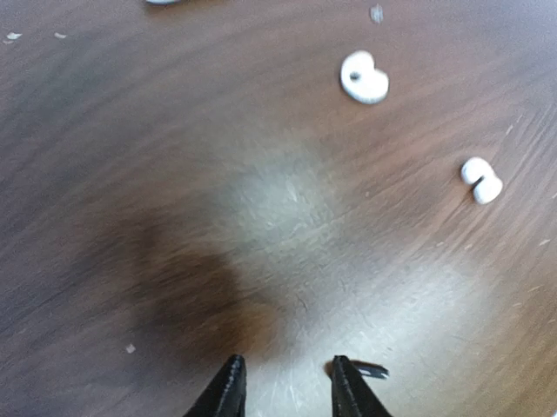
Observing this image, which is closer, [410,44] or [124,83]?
[124,83]

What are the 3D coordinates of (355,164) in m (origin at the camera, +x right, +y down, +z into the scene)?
(0.036, -0.027, 0.147)

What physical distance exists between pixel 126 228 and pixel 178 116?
6.1 cm

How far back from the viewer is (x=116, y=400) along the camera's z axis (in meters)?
0.12

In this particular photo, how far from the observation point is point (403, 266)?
14.5 cm

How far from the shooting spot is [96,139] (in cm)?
12.9

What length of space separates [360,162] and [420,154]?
0.04 metres

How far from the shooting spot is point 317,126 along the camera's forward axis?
146 millimetres

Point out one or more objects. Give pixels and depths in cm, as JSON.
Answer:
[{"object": "desk", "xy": [130, 217], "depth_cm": 12.8}]

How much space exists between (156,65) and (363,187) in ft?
0.43

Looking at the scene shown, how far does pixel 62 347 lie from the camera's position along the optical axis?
114mm

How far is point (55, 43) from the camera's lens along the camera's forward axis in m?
0.13

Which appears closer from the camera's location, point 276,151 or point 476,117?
point 276,151

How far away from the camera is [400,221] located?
0.15 meters

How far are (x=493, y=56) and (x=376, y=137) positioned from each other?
0.16m

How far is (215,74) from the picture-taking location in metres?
0.14

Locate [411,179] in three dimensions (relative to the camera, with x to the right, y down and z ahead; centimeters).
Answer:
(6.9, -2.1, 15.1)
